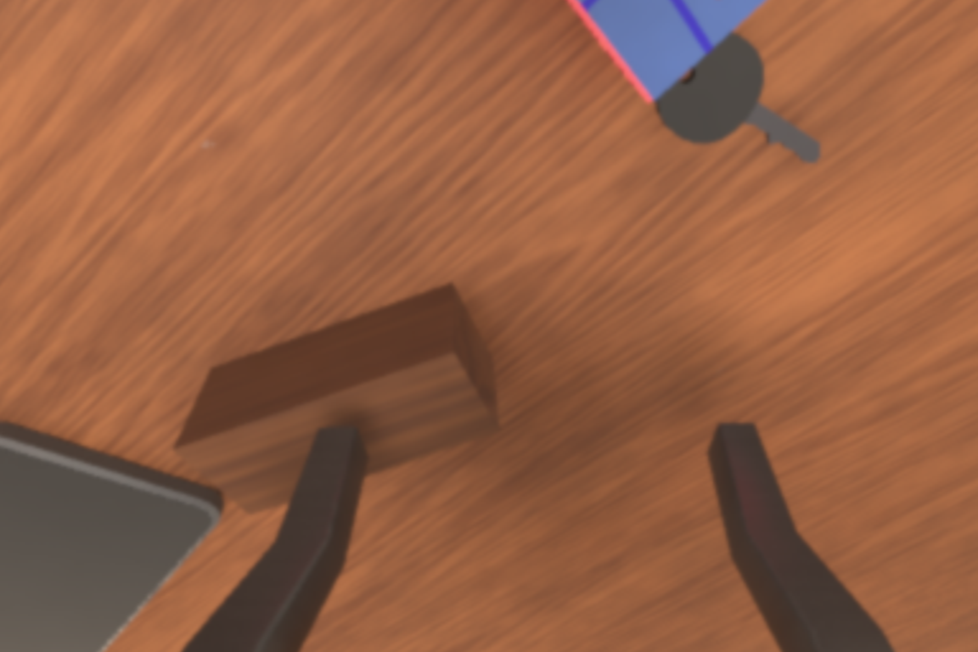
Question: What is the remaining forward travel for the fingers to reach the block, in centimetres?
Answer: About 1.2cm.

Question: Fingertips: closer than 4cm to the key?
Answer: No.

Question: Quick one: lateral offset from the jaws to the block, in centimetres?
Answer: 4.6cm to the left.

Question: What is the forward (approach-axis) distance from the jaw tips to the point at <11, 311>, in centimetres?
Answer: About 3.0cm.

